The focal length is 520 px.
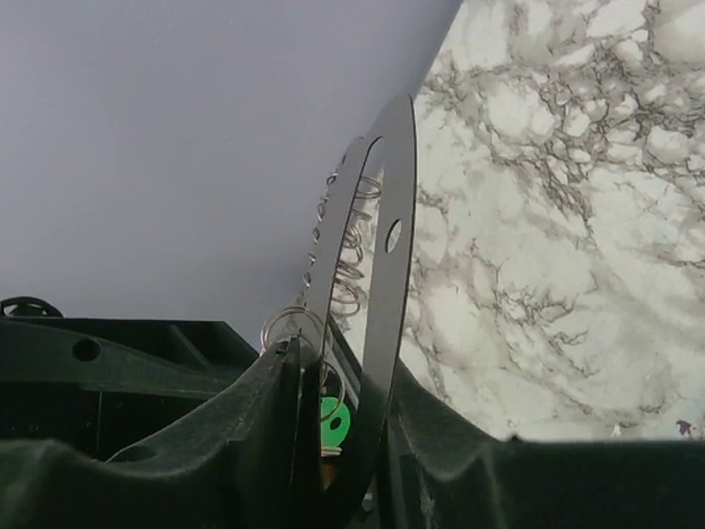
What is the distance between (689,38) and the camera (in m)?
0.393

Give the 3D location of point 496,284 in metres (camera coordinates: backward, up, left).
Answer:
(-0.499, -0.020, -0.139)

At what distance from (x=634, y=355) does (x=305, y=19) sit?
56.5 centimetres

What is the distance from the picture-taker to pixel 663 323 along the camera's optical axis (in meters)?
0.353

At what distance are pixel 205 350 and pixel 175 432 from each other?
0.486 feet

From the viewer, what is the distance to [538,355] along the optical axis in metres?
0.434

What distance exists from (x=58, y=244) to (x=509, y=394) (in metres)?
0.613

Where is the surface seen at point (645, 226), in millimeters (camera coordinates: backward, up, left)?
(-383, 28, -219)

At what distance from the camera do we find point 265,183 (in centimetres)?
76.2

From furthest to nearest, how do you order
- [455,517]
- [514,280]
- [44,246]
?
[44,246] → [514,280] → [455,517]

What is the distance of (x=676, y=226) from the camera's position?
362 millimetres

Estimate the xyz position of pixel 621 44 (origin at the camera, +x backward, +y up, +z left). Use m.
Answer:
(-0.445, 0.189, -0.231)

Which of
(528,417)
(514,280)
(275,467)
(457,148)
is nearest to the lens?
(275,467)

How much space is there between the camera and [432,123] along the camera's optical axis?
0.666 meters

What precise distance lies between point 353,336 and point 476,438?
631 millimetres

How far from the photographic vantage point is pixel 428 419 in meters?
0.085

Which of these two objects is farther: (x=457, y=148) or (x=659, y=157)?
(x=457, y=148)

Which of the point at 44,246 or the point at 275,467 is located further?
the point at 44,246

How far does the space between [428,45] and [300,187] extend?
275mm

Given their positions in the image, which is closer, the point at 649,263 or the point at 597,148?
the point at 649,263

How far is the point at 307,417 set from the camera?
0.129 metres

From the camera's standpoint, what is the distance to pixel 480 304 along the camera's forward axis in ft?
1.671

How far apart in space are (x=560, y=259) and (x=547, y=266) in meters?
0.014
